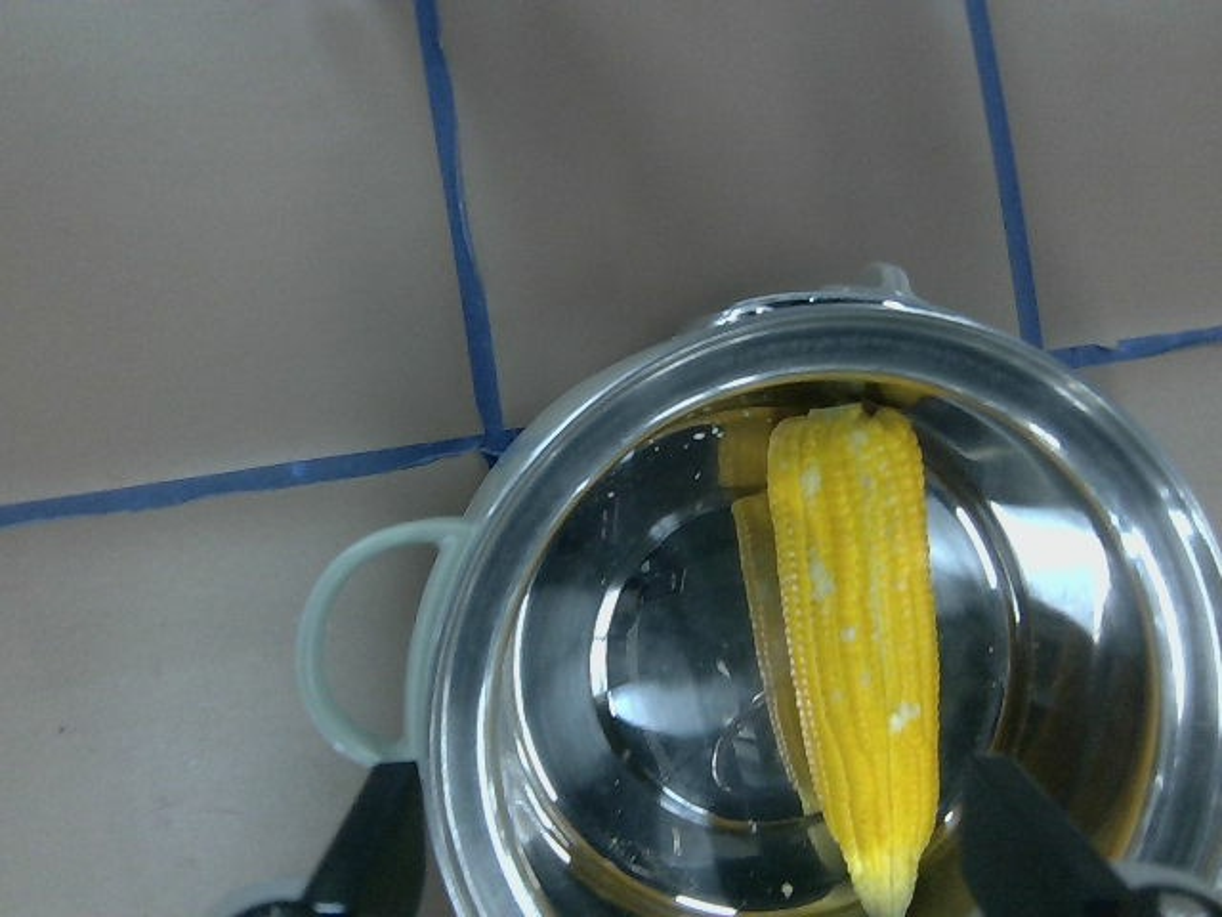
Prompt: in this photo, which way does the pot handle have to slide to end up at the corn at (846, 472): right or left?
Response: right

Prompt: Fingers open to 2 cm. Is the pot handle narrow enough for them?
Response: nope

